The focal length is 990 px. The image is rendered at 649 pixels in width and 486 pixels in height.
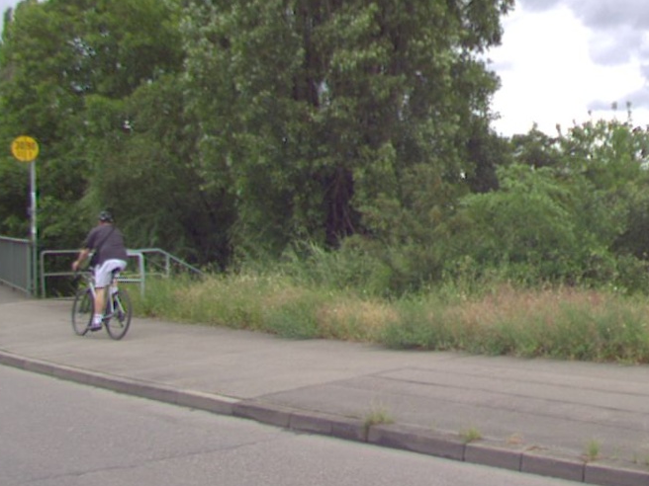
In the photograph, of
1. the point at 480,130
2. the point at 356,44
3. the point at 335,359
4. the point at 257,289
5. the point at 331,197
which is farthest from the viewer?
the point at 480,130

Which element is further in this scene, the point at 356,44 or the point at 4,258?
the point at 4,258

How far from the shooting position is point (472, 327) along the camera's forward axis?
37.8ft

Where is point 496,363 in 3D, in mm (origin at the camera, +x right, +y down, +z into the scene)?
(1777, 1217, 10111)

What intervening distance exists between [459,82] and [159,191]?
8420 millimetres

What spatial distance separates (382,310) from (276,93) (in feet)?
20.8

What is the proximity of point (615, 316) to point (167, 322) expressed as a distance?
820 centimetres

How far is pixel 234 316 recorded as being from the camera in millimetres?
15340

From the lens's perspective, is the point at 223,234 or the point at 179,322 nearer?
the point at 179,322

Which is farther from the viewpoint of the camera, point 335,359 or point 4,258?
point 4,258

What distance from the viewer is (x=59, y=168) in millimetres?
31151

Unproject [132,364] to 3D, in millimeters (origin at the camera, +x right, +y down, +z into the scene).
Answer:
(-2147, 1350, 11779)

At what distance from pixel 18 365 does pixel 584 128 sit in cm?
2956

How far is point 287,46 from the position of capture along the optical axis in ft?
58.6

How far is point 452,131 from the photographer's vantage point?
708 inches

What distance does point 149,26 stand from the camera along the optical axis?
98.3ft

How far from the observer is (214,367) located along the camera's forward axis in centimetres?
1110

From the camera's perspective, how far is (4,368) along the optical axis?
12.9 metres

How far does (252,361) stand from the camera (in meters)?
11.5

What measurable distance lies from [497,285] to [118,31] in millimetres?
20858

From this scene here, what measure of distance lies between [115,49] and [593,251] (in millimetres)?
23764

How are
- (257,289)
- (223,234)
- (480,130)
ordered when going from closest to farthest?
(257,289) < (480,130) < (223,234)

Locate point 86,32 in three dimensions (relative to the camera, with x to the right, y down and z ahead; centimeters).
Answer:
(-700, -615, 3083)
